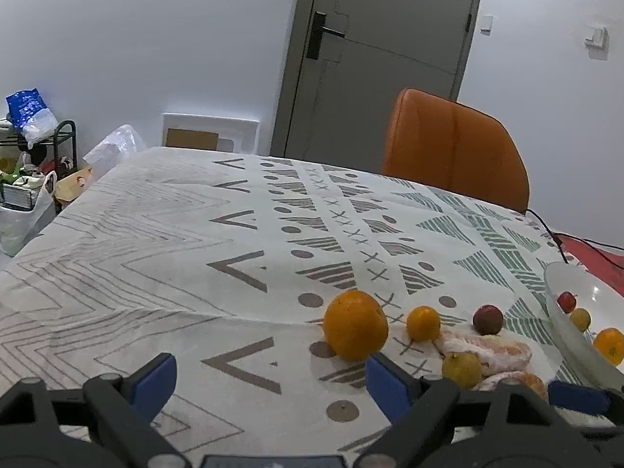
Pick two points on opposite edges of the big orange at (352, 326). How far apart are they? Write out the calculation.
Actual span ~ 3.7 cm
Edges: (326, 342), (381, 309)
Span in the image = sqrt((381 - 326)**2 + (342 - 309)**2) = 64 px
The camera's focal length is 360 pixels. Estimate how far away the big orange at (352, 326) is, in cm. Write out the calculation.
Depth = focal length * actual span / span in the image = 360 * 3.7 / 64 = 20.8 cm
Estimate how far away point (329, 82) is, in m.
1.477
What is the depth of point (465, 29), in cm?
129.6
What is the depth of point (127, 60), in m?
1.350
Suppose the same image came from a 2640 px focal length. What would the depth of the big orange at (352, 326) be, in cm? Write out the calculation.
Depth = focal length * actual span / span in the image = 2640 * 3.7 / 64 = 152.6 cm
